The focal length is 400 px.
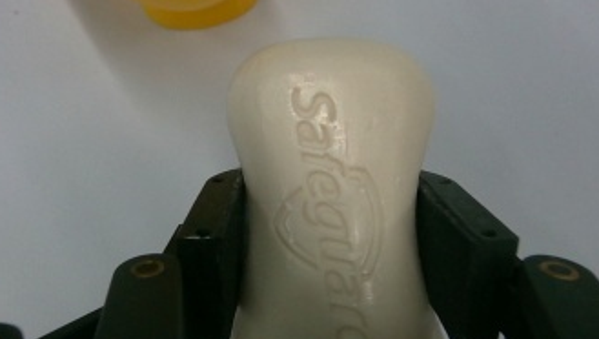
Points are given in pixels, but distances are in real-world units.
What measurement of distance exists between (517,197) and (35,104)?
0.636ft

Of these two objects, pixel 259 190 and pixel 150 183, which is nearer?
pixel 259 190

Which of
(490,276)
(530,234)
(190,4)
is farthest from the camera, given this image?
(530,234)

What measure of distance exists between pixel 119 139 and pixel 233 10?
0.070 metres

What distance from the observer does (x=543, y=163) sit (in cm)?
15.5

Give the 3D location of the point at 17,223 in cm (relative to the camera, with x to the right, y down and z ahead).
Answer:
(-10.8, 2.1, 14.8)

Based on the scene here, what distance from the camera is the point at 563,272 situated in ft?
0.205

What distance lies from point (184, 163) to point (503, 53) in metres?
0.137

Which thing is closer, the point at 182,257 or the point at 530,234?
the point at 182,257

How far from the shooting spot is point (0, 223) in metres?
0.148

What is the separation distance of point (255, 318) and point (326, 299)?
0.57 inches

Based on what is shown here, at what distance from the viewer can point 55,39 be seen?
0.163m

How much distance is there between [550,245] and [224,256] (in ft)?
0.441

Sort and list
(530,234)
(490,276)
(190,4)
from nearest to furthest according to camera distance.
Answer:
(490,276) → (190,4) → (530,234)

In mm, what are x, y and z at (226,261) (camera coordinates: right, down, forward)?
(-13, 16, 69)

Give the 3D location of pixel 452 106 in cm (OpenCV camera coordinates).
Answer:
(6.1, -2.5, 15.9)

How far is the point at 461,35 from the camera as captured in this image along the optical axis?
6.53 inches

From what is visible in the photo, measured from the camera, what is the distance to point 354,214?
2.77 inches

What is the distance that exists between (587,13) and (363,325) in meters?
0.175

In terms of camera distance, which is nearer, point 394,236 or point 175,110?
point 394,236

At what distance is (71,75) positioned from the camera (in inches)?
6.31

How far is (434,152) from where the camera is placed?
0.155 metres

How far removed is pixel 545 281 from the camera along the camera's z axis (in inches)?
2.38
